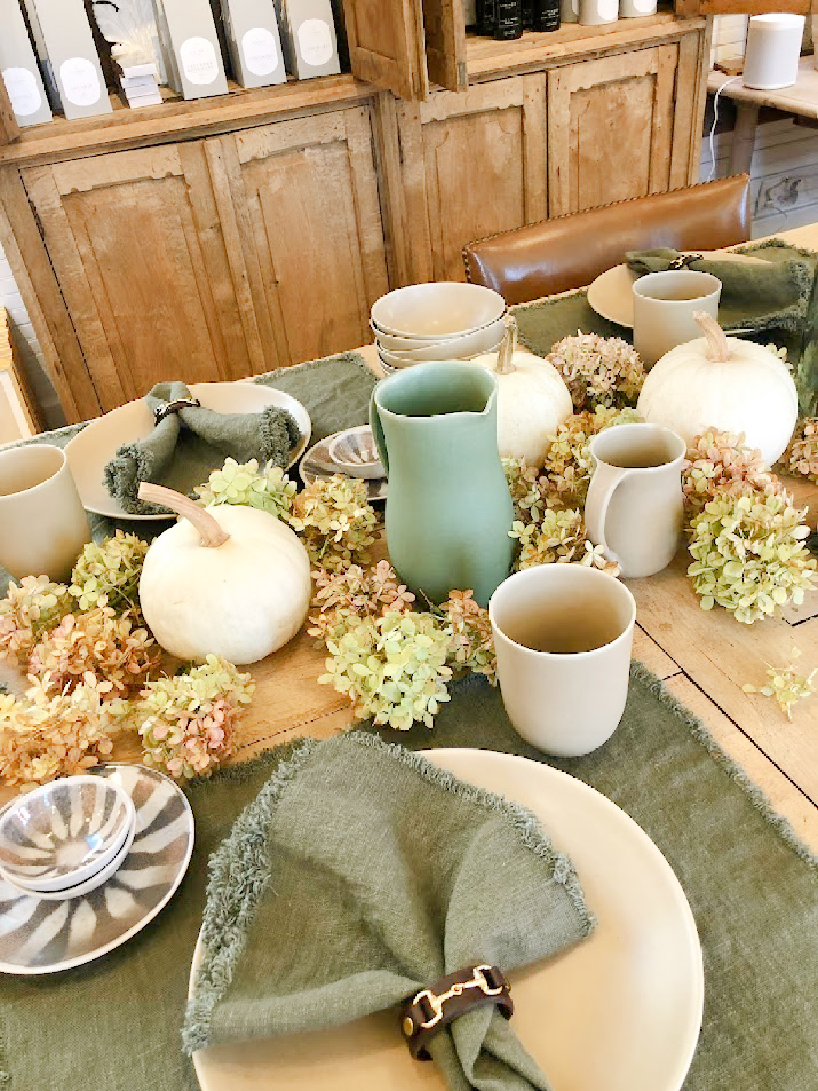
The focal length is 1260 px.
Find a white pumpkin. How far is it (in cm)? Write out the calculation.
Location: (222, 580)
Edge pixels: (139, 497), (301, 624)
Span in pixels = sqrt((301 - 139)**2 + (624 - 497)**2) = 206 px
Real span ~ 17.4 cm
Distance from the camera = focal length * real span / span in pixels = 1260 * 17.4 / 206 = 106.4 cm
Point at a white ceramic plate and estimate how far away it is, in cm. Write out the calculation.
Location: (142, 425)
Edge pixels: (70, 467), (288, 395)
Span in pixels = sqrt((288 - 70)**2 + (467 - 395)**2) = 230 px
Real span ~ 25.7 cm
Distance from the camera = focal length * real span / span in pixels = 1260 * 25.7 / 230 = 140.8 cm
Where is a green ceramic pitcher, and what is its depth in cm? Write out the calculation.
Location: (444, 479)
Edge pixels: (429, 364), (457, 588)
Span in pixels = sqrt((457 - 429)**2 + (588 - 364)**2) = 226 px
Real span ~ 19.0 cm
Distance from the camera = focal length * real span / span in pixels = 1260 * 19.0 / 226 = 105.9 cm
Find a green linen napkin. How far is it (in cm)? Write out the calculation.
Location: (196, 445)
Edge pixels: (105, 471), (292, 419)
Span in pixels = sqrt((292 - 105)**2 + (471 - 419)**2) = 194 px
Real span ~ 20.2 cm
Distance from the camera = focal length * real span / span in pixels = 1260 * 20.2 / 194 = 131.2 cm
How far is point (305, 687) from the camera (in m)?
1.086
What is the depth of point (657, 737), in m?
1.000
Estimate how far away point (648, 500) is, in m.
1.080
